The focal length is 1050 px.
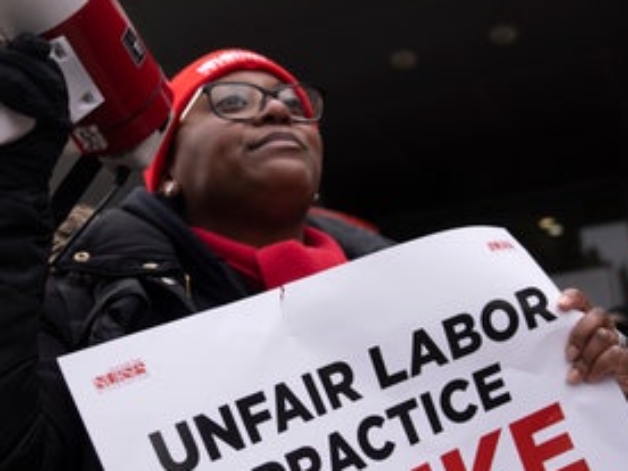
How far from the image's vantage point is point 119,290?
1409mm

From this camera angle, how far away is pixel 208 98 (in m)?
1.81

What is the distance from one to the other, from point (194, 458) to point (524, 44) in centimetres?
830

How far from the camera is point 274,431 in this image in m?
1.30

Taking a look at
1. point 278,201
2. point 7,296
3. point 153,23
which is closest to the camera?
point 7,296

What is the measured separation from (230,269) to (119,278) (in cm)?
22

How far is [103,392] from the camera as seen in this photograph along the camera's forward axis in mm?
1228

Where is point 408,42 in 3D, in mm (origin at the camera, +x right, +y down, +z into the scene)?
(803, -1657, 9041)

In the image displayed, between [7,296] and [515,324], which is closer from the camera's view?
[7,296]

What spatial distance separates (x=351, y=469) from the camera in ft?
4.30

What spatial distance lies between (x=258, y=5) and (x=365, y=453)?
723cm

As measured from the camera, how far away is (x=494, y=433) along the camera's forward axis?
4.55ft

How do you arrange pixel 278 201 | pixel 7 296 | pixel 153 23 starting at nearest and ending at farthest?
pixel 7 296 → pixel 278 201 → pixel 153 23

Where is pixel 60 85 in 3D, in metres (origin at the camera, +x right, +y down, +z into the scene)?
(-0.33, -0.19, 1.33)

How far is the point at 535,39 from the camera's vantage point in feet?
29.7

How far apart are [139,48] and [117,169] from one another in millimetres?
209

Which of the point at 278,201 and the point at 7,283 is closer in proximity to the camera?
the point at 7,283

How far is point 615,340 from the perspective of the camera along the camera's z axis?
4.83ft

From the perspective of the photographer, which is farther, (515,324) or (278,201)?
(278,201)

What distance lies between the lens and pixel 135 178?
69.8 inches

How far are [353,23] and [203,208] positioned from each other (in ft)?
23.2

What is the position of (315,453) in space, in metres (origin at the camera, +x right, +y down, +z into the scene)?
(0.00, 0.27, 1.31)

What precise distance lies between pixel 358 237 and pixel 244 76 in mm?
362
